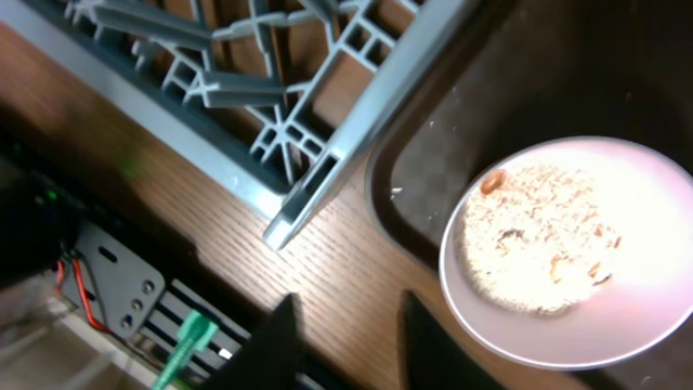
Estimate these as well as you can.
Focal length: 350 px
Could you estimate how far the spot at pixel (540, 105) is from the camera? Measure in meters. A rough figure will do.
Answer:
0.19 meters.
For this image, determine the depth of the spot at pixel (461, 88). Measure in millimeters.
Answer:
198 millimeters.
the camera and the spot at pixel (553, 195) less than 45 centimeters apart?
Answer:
Yes.
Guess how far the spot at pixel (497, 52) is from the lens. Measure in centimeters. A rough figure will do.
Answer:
19 centimeters.
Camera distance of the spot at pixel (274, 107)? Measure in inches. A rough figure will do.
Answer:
8 inches.
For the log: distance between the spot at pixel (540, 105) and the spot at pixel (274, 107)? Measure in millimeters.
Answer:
150 millimeters.
